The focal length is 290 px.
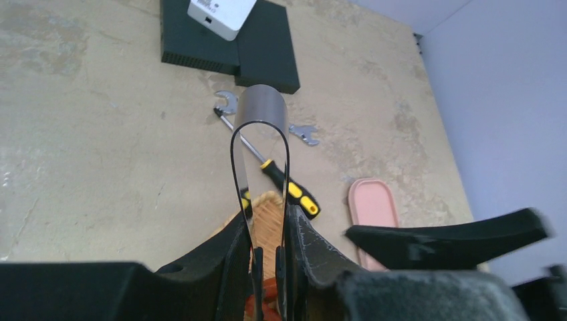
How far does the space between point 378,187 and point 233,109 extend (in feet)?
0.902

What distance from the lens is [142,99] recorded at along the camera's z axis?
1.119 feet

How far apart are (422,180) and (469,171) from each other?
211 mm

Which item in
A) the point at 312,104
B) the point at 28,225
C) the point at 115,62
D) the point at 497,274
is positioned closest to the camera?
the point at 28,225

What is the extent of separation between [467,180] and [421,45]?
1.312ft

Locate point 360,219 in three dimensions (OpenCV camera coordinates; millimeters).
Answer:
(113, 89, 450)

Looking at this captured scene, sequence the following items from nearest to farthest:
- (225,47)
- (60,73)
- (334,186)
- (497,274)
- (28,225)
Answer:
1. (28,225)
2. (60,73)
3. (225,47)
4. (334,186)
5. (497,274)

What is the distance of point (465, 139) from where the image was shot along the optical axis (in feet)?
2.325

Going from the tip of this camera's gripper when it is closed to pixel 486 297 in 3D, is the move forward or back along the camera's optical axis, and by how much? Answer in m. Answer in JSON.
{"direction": "back", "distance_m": 0.116}

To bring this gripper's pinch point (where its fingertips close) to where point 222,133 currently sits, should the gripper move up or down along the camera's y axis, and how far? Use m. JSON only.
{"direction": "up", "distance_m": 0.063}

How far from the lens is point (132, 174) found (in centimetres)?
31.1

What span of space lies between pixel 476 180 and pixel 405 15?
446mm

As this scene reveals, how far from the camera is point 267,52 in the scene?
0.435m

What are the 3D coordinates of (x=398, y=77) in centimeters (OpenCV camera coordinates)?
(25.1, -19.4, 65.3)

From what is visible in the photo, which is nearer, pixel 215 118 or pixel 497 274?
pixel 215 118

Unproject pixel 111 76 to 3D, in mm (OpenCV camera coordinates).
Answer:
(-205, -101, 332)

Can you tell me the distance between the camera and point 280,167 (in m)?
0.412

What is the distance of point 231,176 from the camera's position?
0.370 metres

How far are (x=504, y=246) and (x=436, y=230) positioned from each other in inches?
1.54

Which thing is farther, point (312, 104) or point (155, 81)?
point (312, 104)

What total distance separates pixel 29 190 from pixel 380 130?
1.710 ft

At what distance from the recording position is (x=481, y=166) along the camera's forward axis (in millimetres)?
675

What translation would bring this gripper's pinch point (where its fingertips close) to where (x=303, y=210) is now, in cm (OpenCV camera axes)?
(2.9, 3.9, 23.4)

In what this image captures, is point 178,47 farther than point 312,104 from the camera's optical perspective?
No

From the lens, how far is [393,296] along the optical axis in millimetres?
32

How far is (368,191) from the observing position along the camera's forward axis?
0.478 meters

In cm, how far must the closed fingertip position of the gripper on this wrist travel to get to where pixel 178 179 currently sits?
22.1
